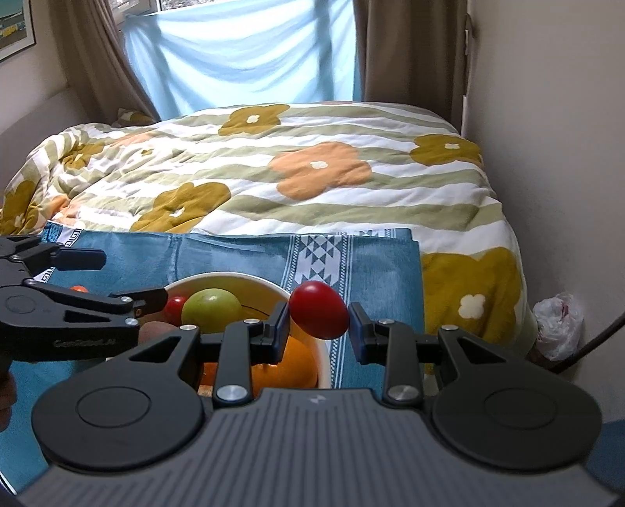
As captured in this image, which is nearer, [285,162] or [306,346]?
[306,346]

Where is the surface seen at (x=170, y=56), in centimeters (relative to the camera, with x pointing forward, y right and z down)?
(123.9, -81.6, -103.3)

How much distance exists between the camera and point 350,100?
139.8cm

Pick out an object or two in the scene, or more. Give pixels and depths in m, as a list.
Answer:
- red tomato [318, 310]: 0.130 m
- wall [547, 156]: 0.581 m
- cloth [375, 280]: 0.279 m
- flowered striped quilt [273, 175]: 0.774 m
- plastic bag [558, 324]: 0.460 m

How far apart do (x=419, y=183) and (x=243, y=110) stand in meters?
0.832

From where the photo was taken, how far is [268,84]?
135.9 cm

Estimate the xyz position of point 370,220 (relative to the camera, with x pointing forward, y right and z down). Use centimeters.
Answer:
(63.0, 12.0, -4.5)

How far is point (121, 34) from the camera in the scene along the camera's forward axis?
42.23 inches

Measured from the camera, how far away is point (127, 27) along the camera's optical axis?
1066 mm

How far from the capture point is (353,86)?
134.7 cm

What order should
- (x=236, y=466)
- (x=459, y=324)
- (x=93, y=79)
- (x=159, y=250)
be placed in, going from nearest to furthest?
(x=236, y=466) → (x=159, y=250) → (x=459, y=324) → (x=93, y=79)

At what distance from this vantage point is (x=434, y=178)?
27.43 inches

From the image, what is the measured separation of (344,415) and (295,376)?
0.457 feet

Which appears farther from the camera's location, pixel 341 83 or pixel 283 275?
pixel 341 83

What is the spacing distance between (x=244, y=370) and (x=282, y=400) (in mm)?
16

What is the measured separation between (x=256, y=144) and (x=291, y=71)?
26.30 inches

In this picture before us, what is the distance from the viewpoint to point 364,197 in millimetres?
688

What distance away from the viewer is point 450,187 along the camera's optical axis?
64.8 cm
